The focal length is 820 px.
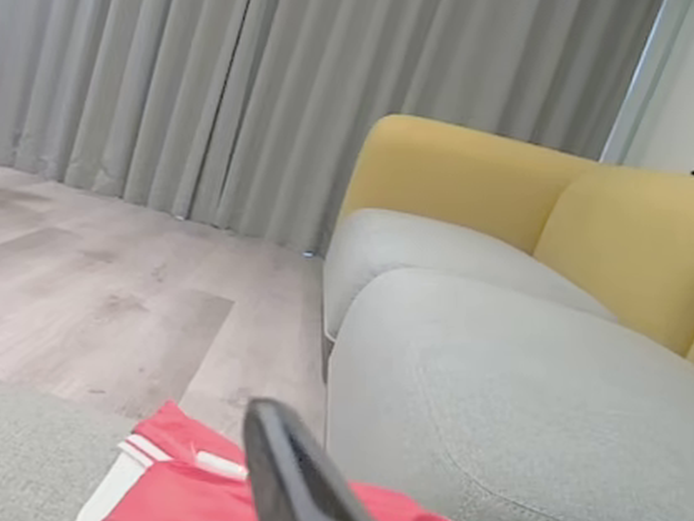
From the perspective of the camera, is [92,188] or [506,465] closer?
[506,465]

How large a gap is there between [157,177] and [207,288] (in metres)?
1.370

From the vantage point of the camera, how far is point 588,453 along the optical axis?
807 mm

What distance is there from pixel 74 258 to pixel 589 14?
7.803 ft

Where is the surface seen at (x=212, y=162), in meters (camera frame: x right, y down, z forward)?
(-0.599, -0.451, 3.766)

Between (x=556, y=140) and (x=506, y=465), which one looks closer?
(x=506, y=465)

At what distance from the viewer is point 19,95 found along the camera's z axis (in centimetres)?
368.7

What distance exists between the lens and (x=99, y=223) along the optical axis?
10.050 ft

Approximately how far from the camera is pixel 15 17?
3647 mm

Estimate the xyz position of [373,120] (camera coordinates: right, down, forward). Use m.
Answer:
(0.090, -0.590, 3.772)

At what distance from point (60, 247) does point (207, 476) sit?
228.9cm

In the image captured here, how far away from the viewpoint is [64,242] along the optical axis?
254.0 cm

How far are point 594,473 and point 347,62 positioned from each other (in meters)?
3.147

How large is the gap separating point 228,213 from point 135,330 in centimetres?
193.0

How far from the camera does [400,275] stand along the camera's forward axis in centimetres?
167.0

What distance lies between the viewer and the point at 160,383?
1.598m

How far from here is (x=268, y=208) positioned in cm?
380.0

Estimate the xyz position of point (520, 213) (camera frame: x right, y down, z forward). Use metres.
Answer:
(0.526, -0.139, 2.953)

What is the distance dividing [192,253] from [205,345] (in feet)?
3.614

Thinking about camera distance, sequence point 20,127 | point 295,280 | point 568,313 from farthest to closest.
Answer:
point 20,127 → point 295,280 → point 568,313

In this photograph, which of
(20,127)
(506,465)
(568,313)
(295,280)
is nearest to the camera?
(506,465)

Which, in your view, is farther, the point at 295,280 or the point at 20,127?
the point at 20,127

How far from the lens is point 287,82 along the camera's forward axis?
3.740 m
